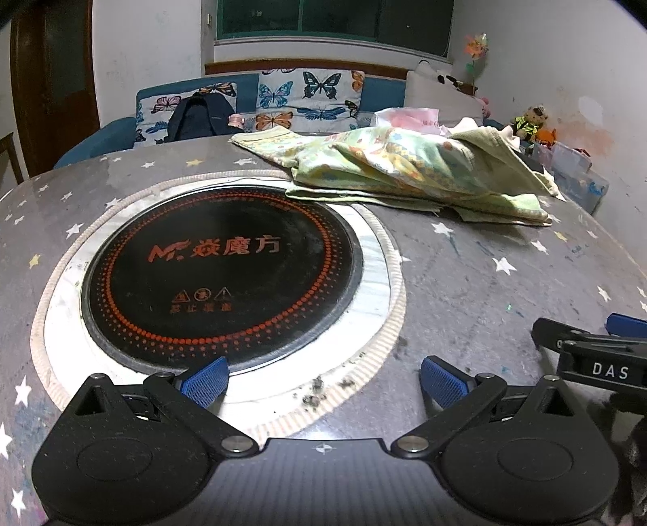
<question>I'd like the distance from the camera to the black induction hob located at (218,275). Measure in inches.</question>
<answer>I'd say 8.3 inches.</answer>
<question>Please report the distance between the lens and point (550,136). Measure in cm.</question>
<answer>Looks like 125.9 centimeters.</answer>
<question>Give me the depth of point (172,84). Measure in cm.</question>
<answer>About 131.9 centimeters.</answer>
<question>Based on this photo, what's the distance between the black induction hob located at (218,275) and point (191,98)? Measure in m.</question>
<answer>The distance is about 1.354 meters.</answer>
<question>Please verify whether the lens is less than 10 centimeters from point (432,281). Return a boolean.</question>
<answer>False</answer>
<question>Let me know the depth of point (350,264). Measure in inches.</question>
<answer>Depth: 9.0 inches.</answer>
